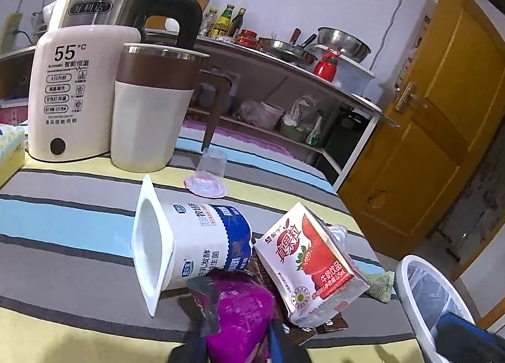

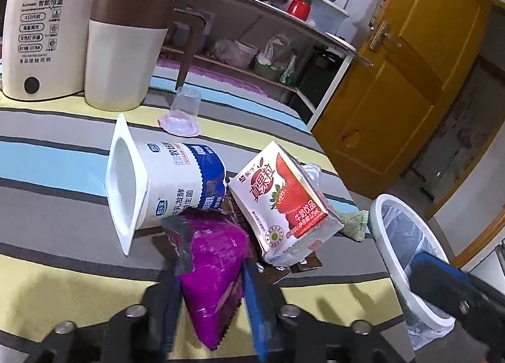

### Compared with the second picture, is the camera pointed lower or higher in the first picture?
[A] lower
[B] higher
B

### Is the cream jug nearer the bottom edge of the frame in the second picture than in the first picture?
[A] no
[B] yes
A

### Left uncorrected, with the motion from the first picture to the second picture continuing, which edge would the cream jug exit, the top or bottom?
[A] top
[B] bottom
A

